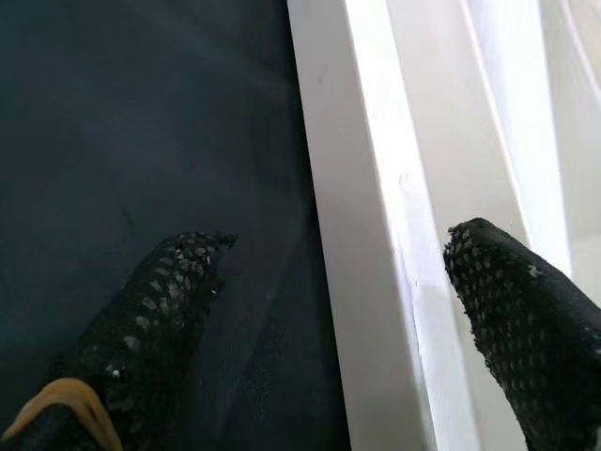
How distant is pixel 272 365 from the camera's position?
0.129 m

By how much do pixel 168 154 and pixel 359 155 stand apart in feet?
0.229

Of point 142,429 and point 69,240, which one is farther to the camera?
point 69,240

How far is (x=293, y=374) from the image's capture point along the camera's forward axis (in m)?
0.130

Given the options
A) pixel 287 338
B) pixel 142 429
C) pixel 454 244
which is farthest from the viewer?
pixel 287 338

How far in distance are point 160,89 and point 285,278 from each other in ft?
0.284

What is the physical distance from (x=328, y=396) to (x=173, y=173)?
0.096 metres

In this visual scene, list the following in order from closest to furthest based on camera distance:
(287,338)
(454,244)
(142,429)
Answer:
1. (142,429)
2. (454,244)
3. (287,338)

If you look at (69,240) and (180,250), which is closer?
(180,250)

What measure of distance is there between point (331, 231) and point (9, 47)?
0.397ft

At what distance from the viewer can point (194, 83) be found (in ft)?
0.503

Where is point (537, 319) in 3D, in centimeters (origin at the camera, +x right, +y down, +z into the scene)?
(4.1, 1.7, 6.7)

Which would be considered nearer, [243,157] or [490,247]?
[490,247]

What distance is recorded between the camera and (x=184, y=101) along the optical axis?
0.487ft

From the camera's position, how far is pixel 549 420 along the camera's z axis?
0.064m

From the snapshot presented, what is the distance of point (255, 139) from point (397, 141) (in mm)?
67

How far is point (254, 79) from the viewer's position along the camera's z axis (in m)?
0.168

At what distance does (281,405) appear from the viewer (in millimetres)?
125

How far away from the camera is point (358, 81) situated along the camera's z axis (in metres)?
0.120

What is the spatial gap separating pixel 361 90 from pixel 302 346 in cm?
8.8

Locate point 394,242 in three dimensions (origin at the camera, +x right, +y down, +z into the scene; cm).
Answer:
(2.5, 0.5, 10.4)

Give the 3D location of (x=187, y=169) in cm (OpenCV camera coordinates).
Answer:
(-4.3, -2.0, 14.1)

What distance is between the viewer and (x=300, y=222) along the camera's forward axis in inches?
6.22
